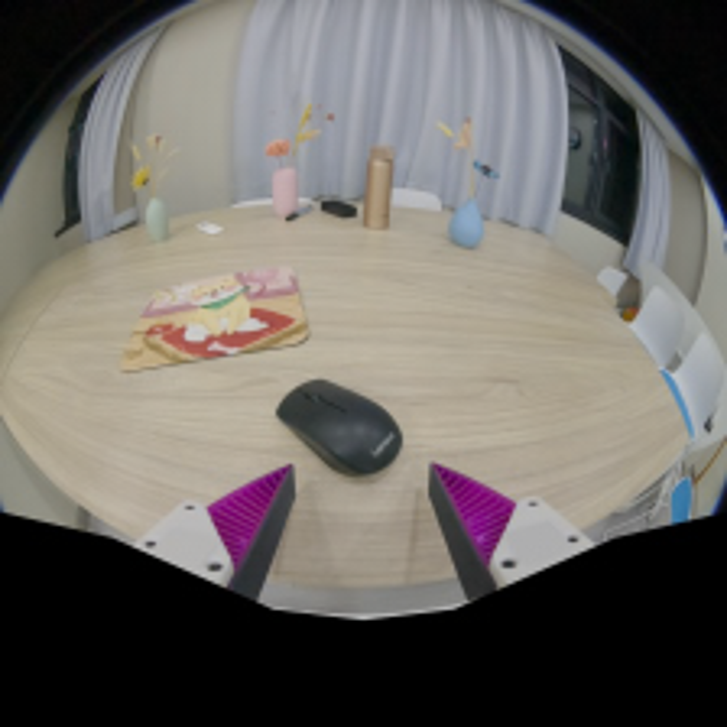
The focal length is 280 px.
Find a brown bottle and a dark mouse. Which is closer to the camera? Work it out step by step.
Brown bottle: at (378, 202), depth ≈ 60.0 cm
Dark mouse: at (345, 430), depth ≈ 20.5 cm
Comparison: 20.5 < 60.0
Closer to the camera: dark mouse
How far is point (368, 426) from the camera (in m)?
0.207
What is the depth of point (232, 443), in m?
0.217
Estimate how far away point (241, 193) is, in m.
1.078
